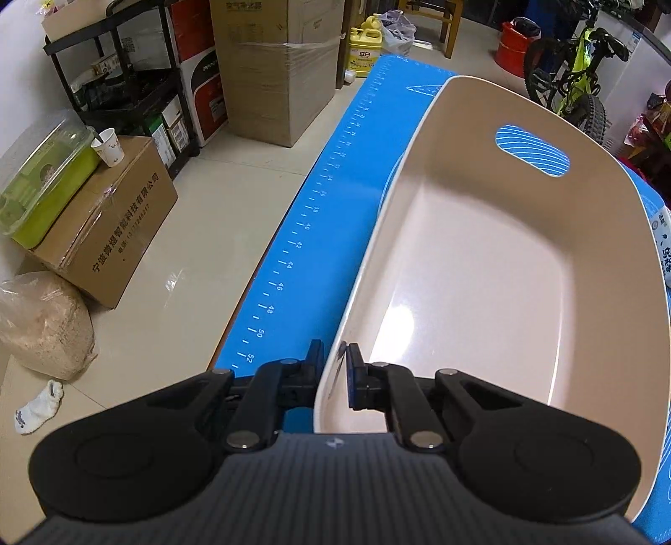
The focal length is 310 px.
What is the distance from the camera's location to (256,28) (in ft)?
1.918

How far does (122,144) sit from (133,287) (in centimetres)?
37.6

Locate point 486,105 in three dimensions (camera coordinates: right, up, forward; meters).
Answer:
(0.125, 0.145, 0.216)

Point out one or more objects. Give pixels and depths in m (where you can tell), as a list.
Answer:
- beige plastic basket [482, 268]: 0.256 m
- sock [40, 405]
- green lidded bin [46, 176]
- bicycle [575, 79]
- bag [42, 327]
- blue mat [319, 201]: 0.278 m

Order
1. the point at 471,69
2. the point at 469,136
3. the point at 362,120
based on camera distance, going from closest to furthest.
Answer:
the point at 469,136 → the point at 362,120 → the point at 471,69

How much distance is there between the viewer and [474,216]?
11.06 inches

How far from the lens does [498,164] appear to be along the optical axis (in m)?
0.260

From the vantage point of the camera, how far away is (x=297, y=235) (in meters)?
0.259

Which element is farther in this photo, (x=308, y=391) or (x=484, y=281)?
(x=484, y=281)

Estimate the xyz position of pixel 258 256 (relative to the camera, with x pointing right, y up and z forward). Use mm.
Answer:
(-201, 47, 764)

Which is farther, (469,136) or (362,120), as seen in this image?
(362,120)

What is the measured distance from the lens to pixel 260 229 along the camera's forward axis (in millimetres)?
798

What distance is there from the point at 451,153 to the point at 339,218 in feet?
0.406

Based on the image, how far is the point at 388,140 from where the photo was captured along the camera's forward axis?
0.327 metres

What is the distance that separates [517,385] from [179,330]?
68.2 centimetres

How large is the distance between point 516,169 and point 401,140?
0.135 m

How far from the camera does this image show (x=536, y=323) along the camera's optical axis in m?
0.236

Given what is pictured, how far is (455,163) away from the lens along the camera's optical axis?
0.273m
